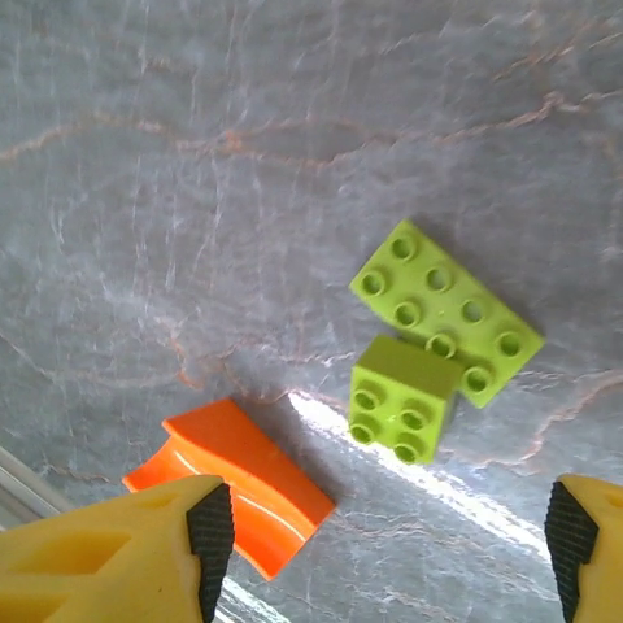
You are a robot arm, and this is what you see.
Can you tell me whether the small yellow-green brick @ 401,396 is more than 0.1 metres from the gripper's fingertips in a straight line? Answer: no
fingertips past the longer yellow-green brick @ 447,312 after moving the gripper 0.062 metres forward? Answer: no
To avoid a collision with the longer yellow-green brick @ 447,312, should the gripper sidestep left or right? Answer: left
